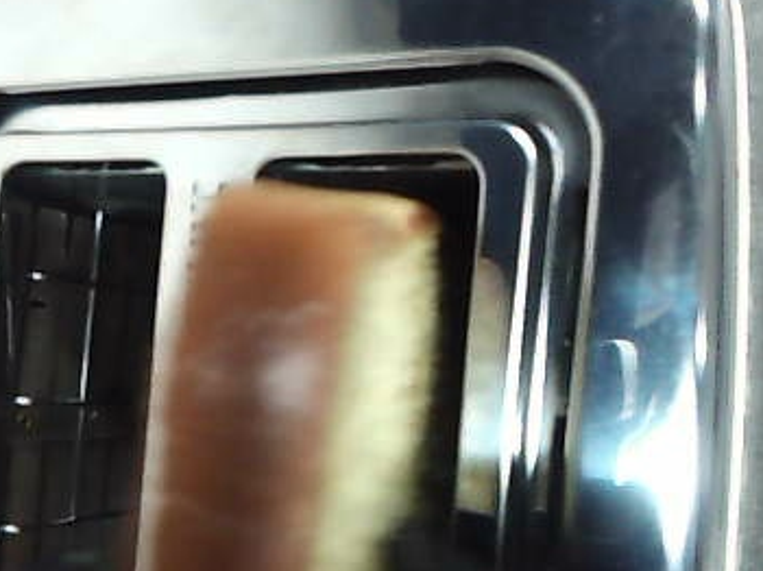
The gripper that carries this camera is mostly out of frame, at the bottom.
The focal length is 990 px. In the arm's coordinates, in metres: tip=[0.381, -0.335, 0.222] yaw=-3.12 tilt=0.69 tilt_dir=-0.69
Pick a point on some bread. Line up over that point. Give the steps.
Bread: at (288, 484)
Spot straight below the gripper: (249, 554)
Offset right in the image ~ 0.005 m
Offset up in the image ~ 0.010 m
Image right, in the arm's axes = (cos(yaw), sin(yaw)) = (cos(-3.12), sin(-3.12)) = (-1.000, -0.022)
Image up, in the arm's axes = (-sin(yaw), cos(yaw)) = (0.022, -1.000)
Move = offset right * image right + offset up * image up = 0.005 * (-1.000, -0.022) + 0.010 * (0.022, -1.000) = (-0.005, -0.010) m
Goal = tip + move = (0.381, -0.335) + (-0.005, -0.010) = (0.376, -0.345) m
Distance to move = sqrt((-0.005)**2 + (-0.010)**2) = 0.011 m
Lined up to begin with (within 0.02 m)? 0.011 < 0.02, so yes
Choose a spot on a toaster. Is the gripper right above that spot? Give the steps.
Toaster: at (668, 266)
Spot straight below the gripper: (249, 554)
Offset right in the image ~ 0.050 m
Offset up in the image ~ 0.038 m
Image right, in the arm's axes = (cos(yaw), sin(yaw)) = (cos(-3.12), sin(-3.12)) = (-1.000, -0.022)
Image up, in the arm's axes = (-sin(yaw), cos(yaw)) = (0.022, -1.000)
Move = offset right * image right + offset up * image up = 0.050 * (-1.000, -0.022) + 0.038 * (0.022, -1.000) = (-0.049, -0.039) m
Goal = tip + move = (0.381, -0.335) + (-0.049, -0.039) = (0.332, -0.374) m
Distance to move = sqrt((-0.049)**2 + (-0.039)**2) = 0.063 m
Lined up (within 0.02 m)? 0.063 >= 0.02, so no
